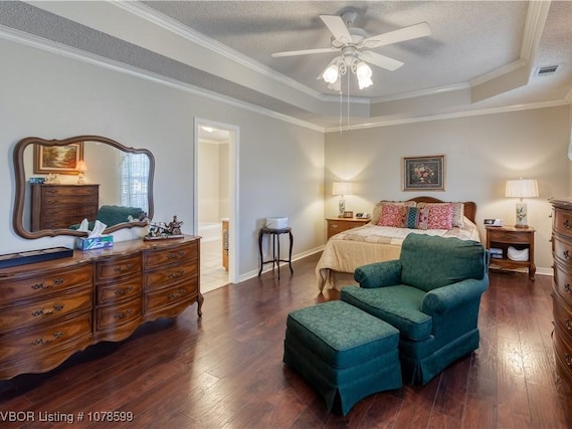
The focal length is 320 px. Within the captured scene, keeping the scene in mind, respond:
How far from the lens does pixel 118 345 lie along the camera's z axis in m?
2.85

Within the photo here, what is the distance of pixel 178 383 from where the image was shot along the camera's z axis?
7.48 feet

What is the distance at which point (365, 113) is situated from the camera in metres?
5.67

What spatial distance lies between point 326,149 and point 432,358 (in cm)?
511

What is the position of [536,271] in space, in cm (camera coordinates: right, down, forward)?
(386, 88, 475)

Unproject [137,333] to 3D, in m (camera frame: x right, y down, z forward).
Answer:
(-1.41, 1.13, 3.09)

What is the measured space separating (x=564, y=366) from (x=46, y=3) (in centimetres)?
424

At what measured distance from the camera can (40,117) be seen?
2738 mm

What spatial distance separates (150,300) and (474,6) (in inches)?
152

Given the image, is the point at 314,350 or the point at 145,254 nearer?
the point at 314,350

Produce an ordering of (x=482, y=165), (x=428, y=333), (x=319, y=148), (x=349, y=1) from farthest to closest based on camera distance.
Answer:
1. (x=319, y=148)
2. (x=482, y=165)
3. (x=349, y=1)
4. (x=428, y=333)

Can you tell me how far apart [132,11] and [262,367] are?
310 centimetres

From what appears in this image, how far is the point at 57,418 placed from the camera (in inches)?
77.3

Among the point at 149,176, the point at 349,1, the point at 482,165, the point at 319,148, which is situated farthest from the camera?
the point at 319,148

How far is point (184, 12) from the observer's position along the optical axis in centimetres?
282

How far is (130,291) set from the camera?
110 inches

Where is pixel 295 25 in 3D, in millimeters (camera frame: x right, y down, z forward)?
(90, -1796, 3022)

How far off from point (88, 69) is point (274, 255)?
11.7 ft

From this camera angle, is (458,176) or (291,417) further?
(458,176)

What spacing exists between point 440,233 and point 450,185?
1.45 m

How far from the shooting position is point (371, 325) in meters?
2.13

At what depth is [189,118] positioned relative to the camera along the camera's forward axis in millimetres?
3934

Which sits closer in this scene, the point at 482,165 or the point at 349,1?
the point at 349,1
